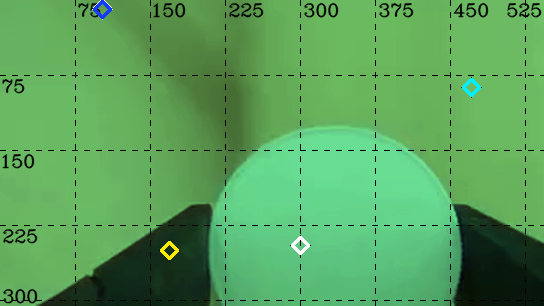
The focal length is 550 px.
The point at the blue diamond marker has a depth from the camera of 299mm.
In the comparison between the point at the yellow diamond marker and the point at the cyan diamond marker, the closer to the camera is the point at the yellow diamond marker.
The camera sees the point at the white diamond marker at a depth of 97mm.
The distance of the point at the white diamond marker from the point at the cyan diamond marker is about 201mm.
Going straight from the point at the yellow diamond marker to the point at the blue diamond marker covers 248mm.
